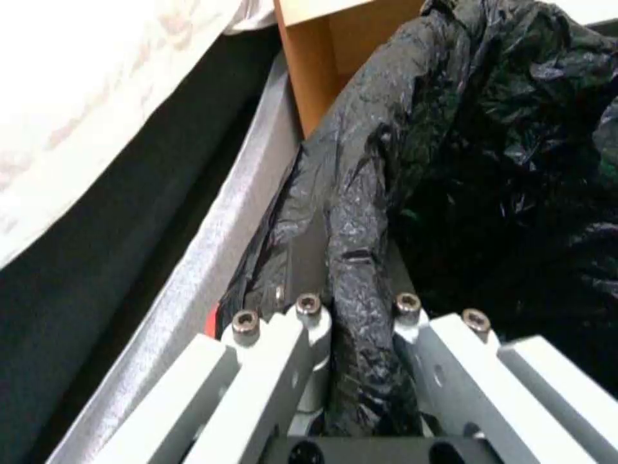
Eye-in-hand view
At what distance from the camera does the surface at x=562, y=142 appear? (in inches) Answer: 6.7 inches
Who's farther from the camera here, the surface at x=183, y=96 or the surface at x=586, y=220? Answer: the surface at x=183, y=96
Give the depth of the surface at x=485, y=110 relative to the camera. (in inches) Answer: 6.5 inches
